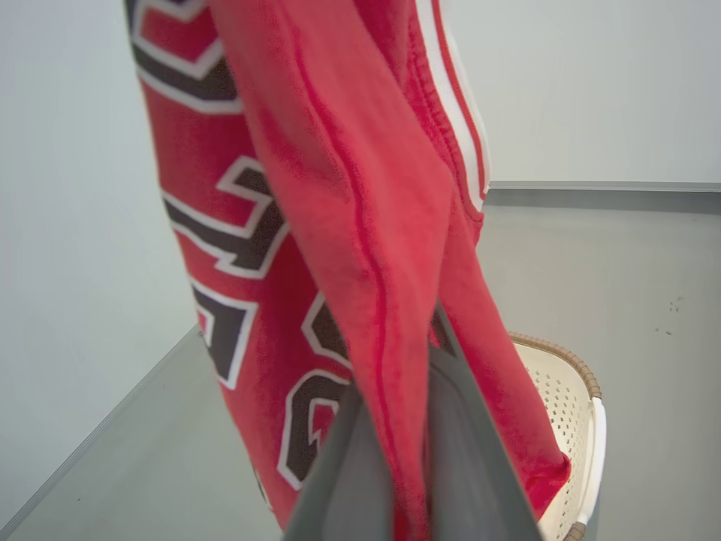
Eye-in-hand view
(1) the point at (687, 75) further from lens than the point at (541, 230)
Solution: no
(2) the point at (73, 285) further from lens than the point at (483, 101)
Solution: no
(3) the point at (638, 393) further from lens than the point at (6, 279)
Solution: no
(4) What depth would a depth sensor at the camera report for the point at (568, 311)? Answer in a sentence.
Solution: Seen from the camera, the point at (568, 311) lies at a depth of 22.9 inches.
